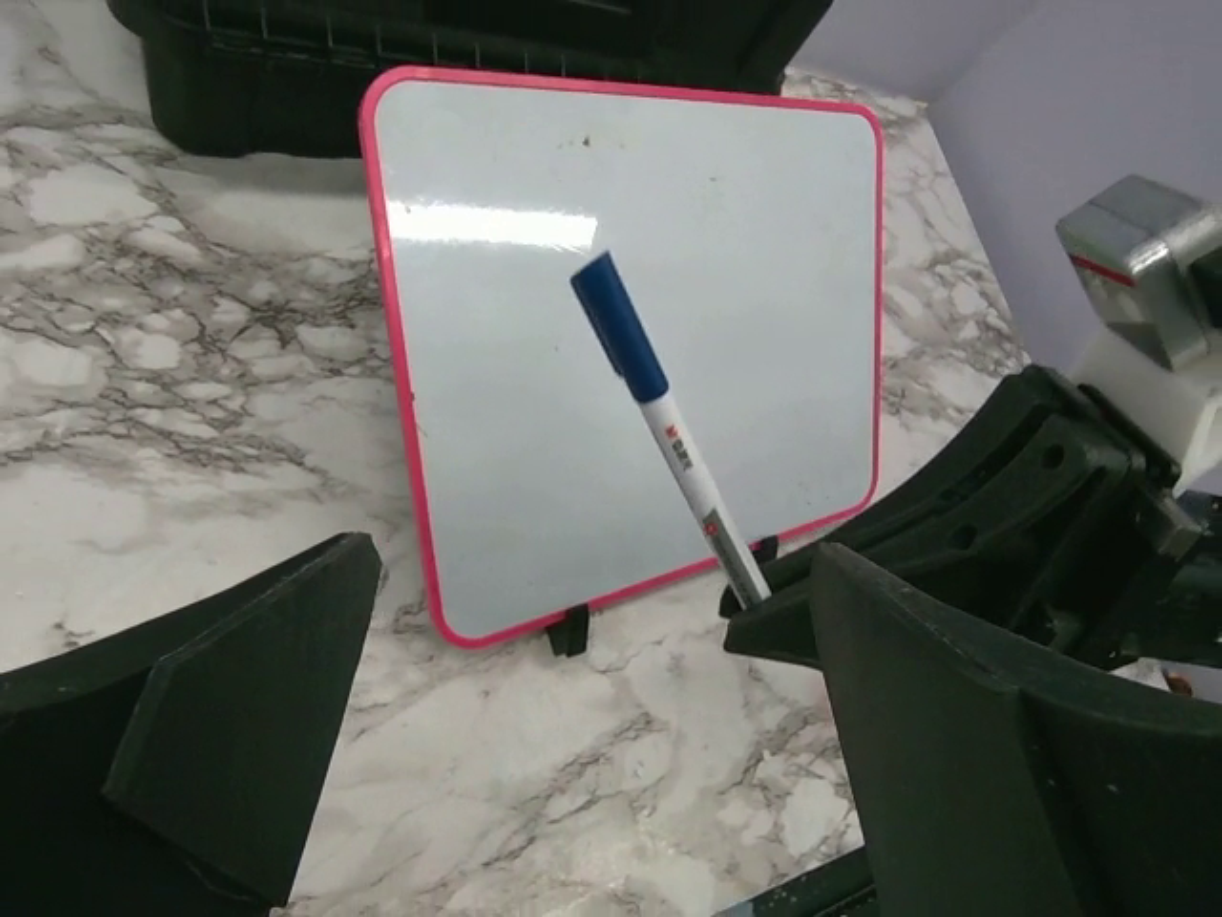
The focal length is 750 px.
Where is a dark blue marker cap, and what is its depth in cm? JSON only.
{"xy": [600, 291], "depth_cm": 19.0}
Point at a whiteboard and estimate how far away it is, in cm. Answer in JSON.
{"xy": [736, 205], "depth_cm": 43.9}
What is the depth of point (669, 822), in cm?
43.4
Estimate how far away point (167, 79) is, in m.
0.388
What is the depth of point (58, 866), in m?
0.069
